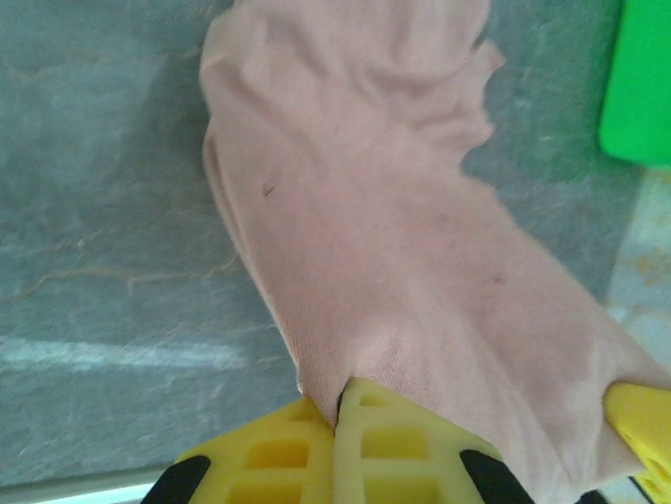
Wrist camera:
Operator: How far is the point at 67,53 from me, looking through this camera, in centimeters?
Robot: Roughly 18.3 cm
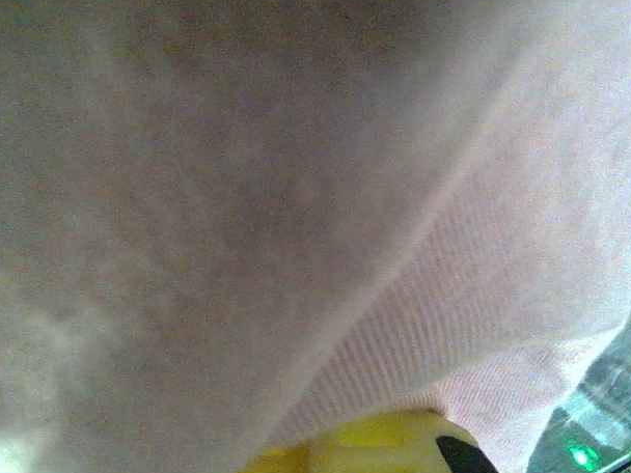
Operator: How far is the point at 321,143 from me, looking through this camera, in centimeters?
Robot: Roughly 6.9 cm
